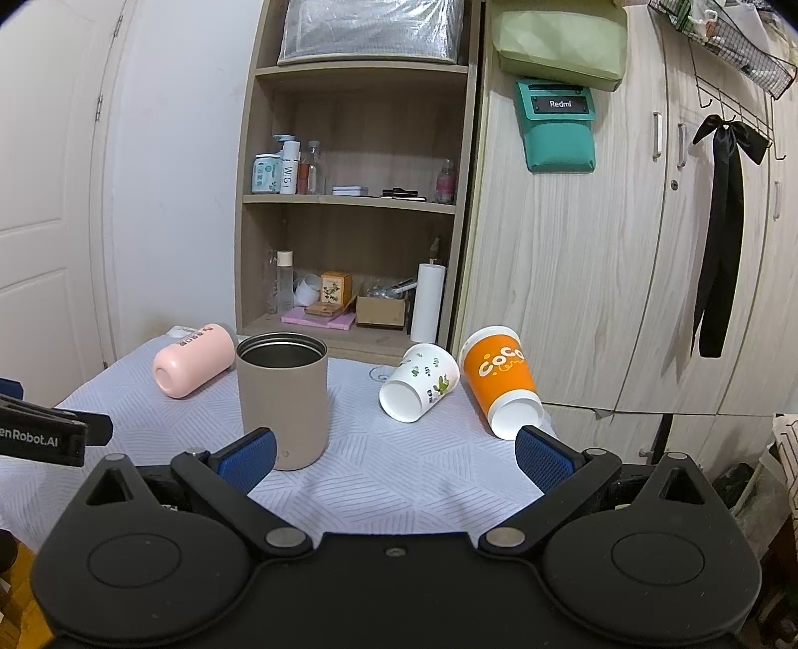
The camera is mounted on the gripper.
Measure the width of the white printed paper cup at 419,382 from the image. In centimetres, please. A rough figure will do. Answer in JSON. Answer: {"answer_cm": 6}
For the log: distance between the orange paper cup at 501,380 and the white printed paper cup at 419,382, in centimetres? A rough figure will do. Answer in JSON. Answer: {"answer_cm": 9}
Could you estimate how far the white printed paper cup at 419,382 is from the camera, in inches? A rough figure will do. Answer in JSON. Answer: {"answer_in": 16}
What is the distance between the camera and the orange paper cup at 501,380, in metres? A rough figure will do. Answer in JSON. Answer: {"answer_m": 0.40}
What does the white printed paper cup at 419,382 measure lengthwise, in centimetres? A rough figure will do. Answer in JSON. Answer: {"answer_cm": 10}
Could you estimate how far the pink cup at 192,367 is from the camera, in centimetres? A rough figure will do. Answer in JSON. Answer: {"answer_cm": 38}
